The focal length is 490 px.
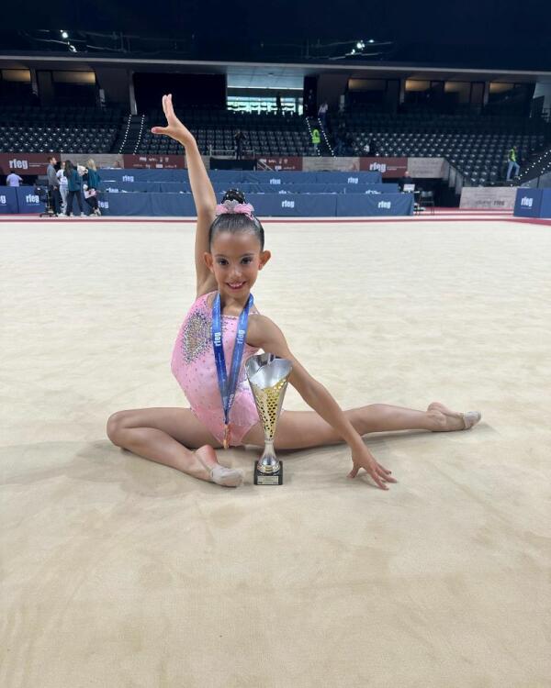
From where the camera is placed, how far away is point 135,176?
18.3 m

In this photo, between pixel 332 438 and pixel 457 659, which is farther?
pixel 332 438

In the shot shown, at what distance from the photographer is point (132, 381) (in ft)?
8.57

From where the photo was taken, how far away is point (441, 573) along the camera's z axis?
126cm

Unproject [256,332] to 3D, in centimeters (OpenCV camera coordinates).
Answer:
(-6, -4, 162)

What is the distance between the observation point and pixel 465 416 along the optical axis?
208 centimetres

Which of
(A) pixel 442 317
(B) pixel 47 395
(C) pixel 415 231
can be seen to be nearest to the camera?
(B) pixel 47 395

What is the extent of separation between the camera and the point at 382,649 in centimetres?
103

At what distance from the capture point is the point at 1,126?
2272 cm

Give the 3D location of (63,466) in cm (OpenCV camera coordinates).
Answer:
(-77, 45, 180)

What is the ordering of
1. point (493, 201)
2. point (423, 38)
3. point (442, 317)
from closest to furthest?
1. point (442, 317)
2. point (493, 201)
3. point (423, 38)

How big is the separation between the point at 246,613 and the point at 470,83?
33.8 meters

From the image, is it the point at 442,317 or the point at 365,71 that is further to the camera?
the point at 365,71

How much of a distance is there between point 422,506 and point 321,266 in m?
5.36

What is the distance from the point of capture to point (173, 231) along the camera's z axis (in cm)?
1165

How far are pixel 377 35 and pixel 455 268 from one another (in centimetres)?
2529

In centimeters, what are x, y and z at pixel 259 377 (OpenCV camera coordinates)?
(-5, 10, 150)

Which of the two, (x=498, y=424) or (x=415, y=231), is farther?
(x=415, y=231)

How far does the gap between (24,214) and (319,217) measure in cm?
1034

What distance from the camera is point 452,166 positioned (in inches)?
904

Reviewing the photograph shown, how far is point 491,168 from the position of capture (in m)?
23.3

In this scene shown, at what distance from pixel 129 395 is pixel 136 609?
140 cm

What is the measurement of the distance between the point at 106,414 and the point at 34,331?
1.64m
